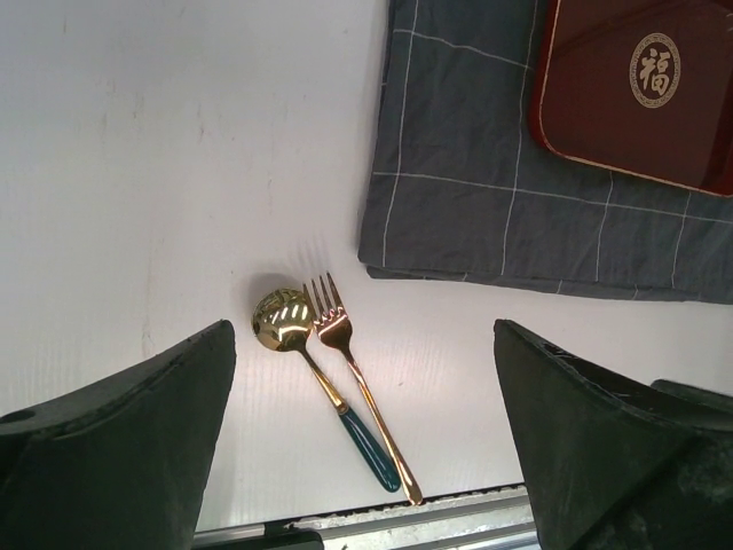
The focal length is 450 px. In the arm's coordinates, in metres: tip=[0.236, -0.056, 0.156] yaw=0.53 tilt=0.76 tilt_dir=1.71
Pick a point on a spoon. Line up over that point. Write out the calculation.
Spoon: pixel (282, 317)
Spot straight below the gripper: (288, 266)
Error right in the image ≈ -0.008 m
Error up in the image ≈ -0.028 m
Image right, in the arm's axes = (cos(yaw), sin(yaw)) = (cos(0.53), sin(0.53)) = (0.863, 0.506)
Image up, in the arm's axes = (-sin(yaw), cos(yaw)) = (-0.506, 0.863)
Move = error right · image right + error up · image up = -0.008 · (0.863, 0.506) + (-0.028) · (-0.506, 0.863) = (0.007, -0.028) m
New position = tip + move = (0.236, -0.056) + (0.007, -0.028) = (0.243, -0.084) m
Distance to move = √(0.007² + (-0.028)²) = 0.029 m
Lined up before the move (within 0.02 m)? 0.029 ≥ 0.02, so no
